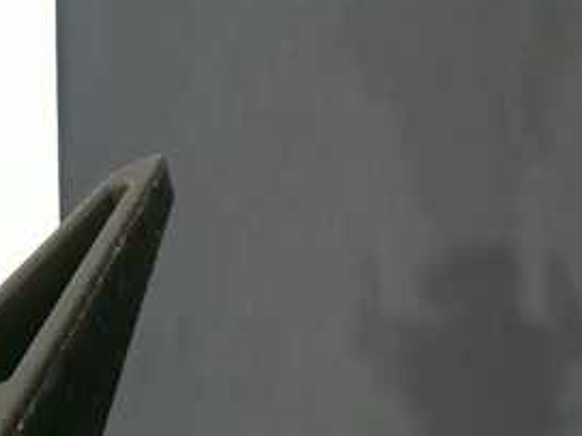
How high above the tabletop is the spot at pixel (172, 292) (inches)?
~0.0 in.
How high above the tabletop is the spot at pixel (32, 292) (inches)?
~13.1 in.
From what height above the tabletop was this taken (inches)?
~16.4 in.
